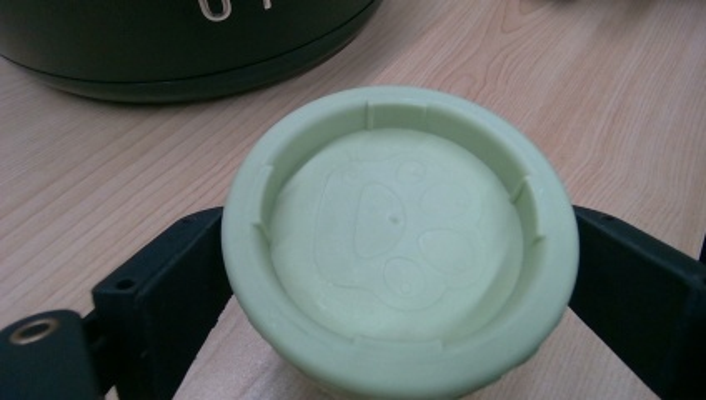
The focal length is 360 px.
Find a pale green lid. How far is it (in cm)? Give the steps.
Location: (400, 239)
Edge pixels: (223, 242), (576, 242)
Span in the image = 576 - 223 = 353 px
Physical span: about 7.3 cm
Distance = focal length * physical span / span in the image = 360 * 7.3 / 353 = 7.4 cm
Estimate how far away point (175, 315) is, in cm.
6.7
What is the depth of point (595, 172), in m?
0.18
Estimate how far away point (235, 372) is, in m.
0.13
